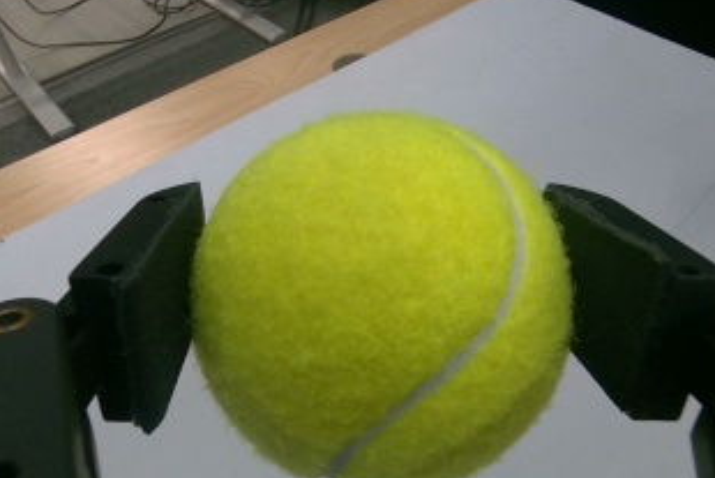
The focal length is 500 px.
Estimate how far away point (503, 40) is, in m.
0.502
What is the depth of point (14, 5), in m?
1.955
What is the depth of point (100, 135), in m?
0.437
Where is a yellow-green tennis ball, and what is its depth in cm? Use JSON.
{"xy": [381, 271], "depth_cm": 7.7}
